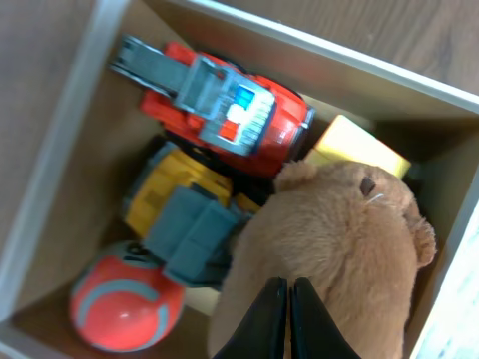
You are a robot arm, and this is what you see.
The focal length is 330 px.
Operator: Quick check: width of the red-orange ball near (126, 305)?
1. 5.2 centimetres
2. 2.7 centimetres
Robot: 1
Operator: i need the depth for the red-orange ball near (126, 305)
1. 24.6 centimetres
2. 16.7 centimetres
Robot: 2
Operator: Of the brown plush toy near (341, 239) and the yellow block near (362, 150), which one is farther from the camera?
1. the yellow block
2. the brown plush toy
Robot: 1
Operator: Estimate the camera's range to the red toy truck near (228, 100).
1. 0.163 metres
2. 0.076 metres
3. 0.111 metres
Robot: 1
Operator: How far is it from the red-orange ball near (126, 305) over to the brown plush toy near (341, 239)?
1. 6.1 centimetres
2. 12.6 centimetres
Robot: 2
